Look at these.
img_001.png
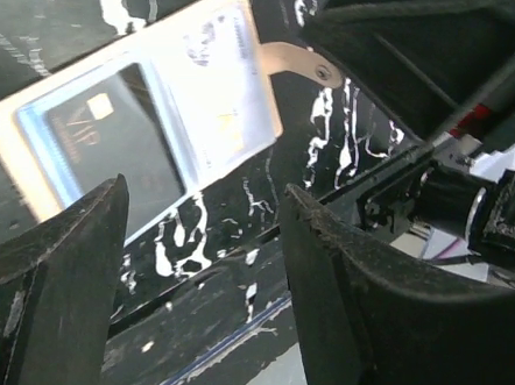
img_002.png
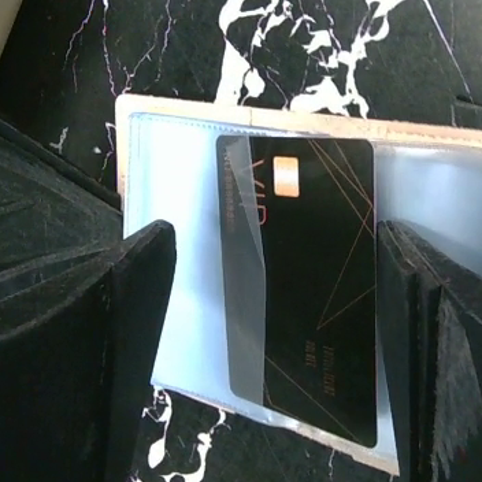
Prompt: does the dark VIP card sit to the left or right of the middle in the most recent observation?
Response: right

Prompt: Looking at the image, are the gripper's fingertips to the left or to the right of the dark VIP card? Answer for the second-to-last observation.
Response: right

